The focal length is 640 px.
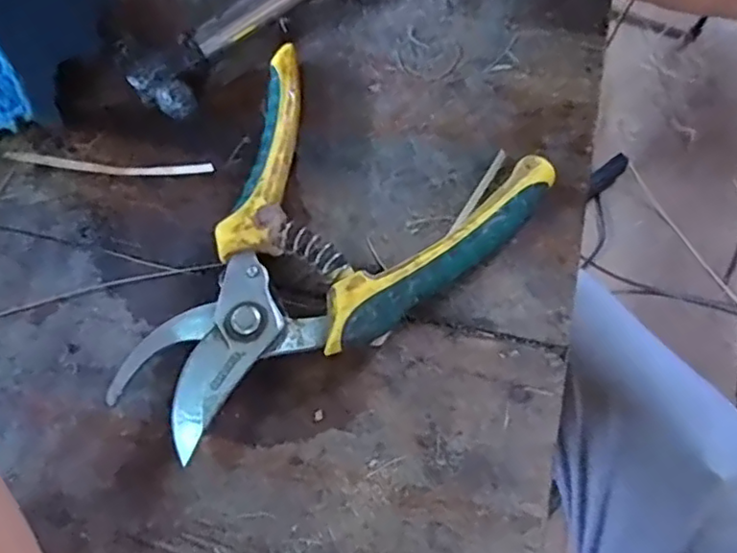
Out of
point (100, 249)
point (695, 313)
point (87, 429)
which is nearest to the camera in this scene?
point (87, 429)

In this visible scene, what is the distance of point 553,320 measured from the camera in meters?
0.26

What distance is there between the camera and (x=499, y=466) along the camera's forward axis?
24.2 centimetres

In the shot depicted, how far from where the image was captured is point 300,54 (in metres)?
0.32

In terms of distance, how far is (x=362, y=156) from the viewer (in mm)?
294

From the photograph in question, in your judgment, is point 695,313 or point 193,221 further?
point 695,313

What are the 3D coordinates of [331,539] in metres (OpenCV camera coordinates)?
(-0.014, 0.097, 0.236)

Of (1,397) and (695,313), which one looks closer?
(1,397)

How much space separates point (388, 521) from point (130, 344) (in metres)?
0.13

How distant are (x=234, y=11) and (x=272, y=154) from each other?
0.08 meters

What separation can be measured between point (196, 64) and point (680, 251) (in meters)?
0.94

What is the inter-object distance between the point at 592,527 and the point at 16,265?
1.385ft

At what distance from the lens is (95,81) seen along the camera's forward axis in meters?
0.32

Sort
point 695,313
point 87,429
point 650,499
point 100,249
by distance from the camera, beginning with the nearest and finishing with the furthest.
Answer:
point 87,429 < point 100,249 < point 650,499 < point 695,313

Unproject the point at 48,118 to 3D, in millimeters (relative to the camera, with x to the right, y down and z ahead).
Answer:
(-145, -71, 290)

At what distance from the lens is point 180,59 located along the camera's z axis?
0.974 feet

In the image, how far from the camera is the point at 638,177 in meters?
1.05

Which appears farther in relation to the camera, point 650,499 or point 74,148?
point 650,499

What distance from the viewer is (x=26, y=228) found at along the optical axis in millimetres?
287

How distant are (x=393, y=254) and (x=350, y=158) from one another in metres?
0.05

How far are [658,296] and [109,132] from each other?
0.92m

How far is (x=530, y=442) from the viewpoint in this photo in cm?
24.3

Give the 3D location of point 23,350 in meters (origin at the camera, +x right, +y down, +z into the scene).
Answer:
(-0.143, 0.031, 0.267)
